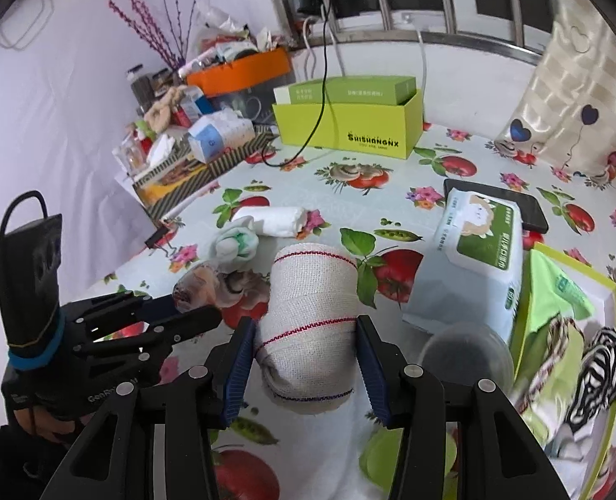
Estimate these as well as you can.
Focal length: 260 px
> Give the pixel coordinates of a bandage roll. Not visible? Then just say "unknown".
column 310, row 318
> Could you estimate how far the surface at column 152, row 347 is from the camera, in cm?
12.5
> closer one? the surface at column 99, row 243 / the surface at column 282, row 203
surface at column 282, row 203
